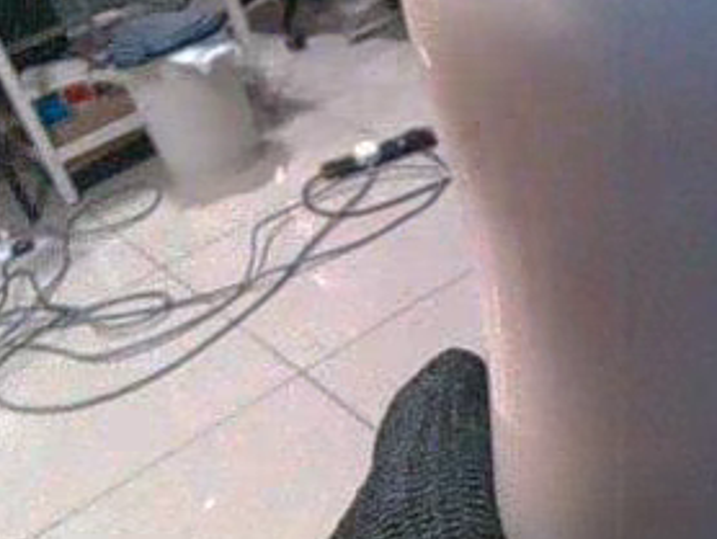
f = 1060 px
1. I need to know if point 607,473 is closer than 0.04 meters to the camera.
no
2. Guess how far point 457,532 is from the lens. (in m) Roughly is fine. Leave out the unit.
0.07
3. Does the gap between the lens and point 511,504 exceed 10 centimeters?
no
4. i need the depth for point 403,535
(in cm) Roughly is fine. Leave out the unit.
7
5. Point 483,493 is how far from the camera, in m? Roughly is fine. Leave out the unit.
0.07
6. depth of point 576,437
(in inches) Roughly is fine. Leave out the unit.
2
